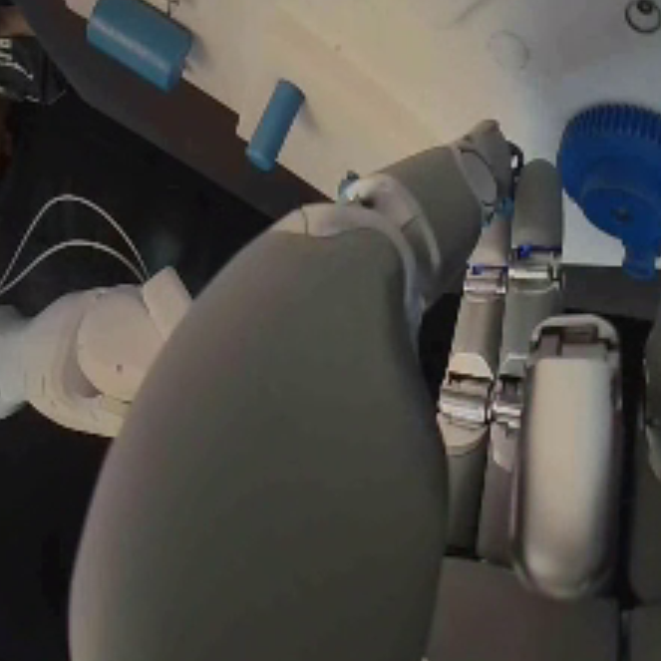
Prompt: Is it point x=234, y=28 or point x=285, y=7 that's farther from the camera?
Response: Point x=234, y=28.

Prompt: How far is point x=112, y=19 from where the picture was taken? Roughly is fine.
Response: 192 millimetres.

Prompt: Looking at this photo, what's the depth of point x=408, y=73? Roughly is fine.
Response: 156 millimetres.

Prompt: So how far away from us is point x=635, y=255 in this picture? Roughly is fine.
Response: 130 millimetres.

